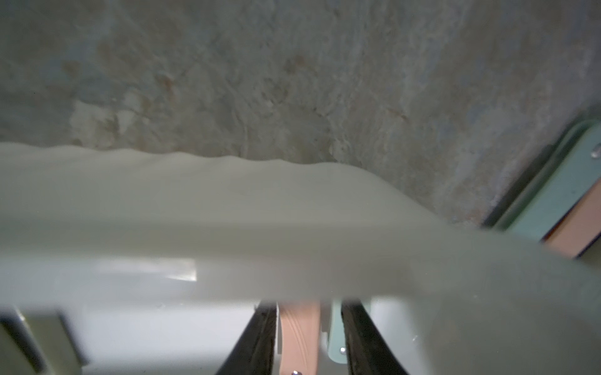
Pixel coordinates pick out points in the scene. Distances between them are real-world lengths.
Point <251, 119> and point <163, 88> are 2.8 centimeters apart.
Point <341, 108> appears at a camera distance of 7.8 centimeters.
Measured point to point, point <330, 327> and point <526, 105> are 13.2 centimeters apart.
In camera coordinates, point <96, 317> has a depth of 9.5 centimeters.
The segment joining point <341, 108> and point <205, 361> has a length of 14.4 centimeters.
